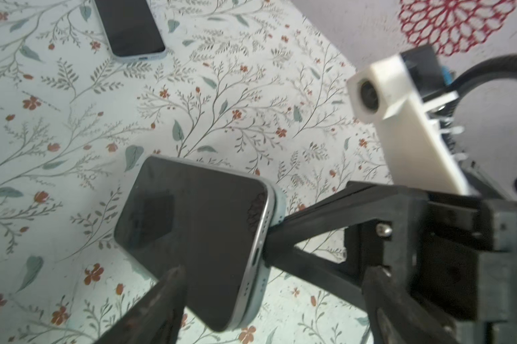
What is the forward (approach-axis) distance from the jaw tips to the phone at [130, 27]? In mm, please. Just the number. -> 324
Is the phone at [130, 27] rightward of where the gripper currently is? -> No.
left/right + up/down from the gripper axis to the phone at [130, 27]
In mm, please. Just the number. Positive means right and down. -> (-213, -93)
